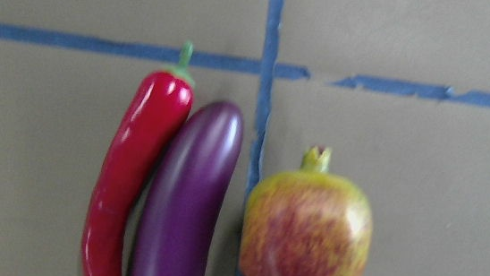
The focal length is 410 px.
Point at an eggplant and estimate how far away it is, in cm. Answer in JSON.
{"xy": [190, 184], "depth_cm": 25.4}
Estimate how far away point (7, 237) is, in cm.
28.0
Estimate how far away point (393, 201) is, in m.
0.299
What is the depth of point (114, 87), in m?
0.287
